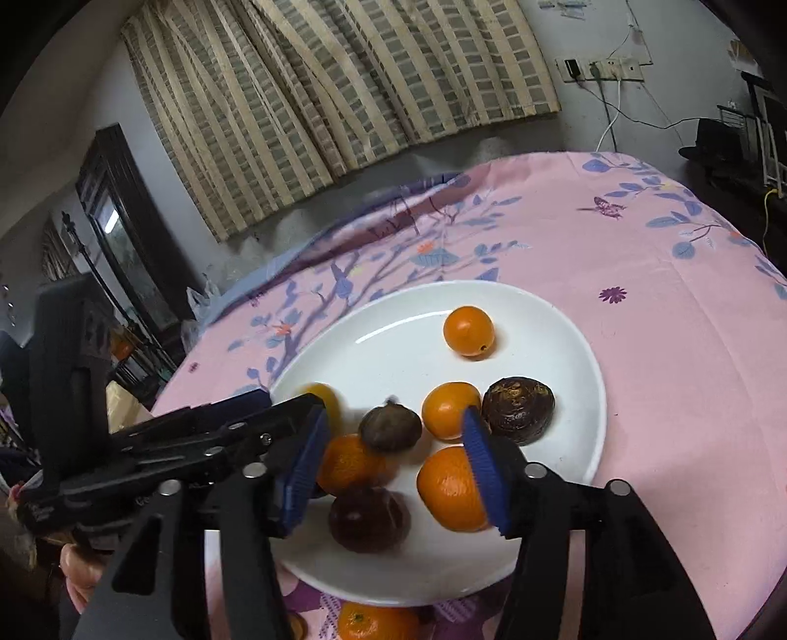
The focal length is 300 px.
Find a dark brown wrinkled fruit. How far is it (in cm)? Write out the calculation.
Location: (390, 426)
Opposite edges: (363, 443), (418, 415)
Size in the image = √((418 - 363)² + (443 - 415)²) = 62 px
Actual size ≈ 3.5 cm
Distance = focal length × actual size / size in the image = 300 × 3.5 / 62 = 16.9 cm
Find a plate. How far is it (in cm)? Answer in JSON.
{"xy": [551, 315], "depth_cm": 19.3}
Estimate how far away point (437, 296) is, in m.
0.275
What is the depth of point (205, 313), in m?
1.180
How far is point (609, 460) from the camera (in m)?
0.131
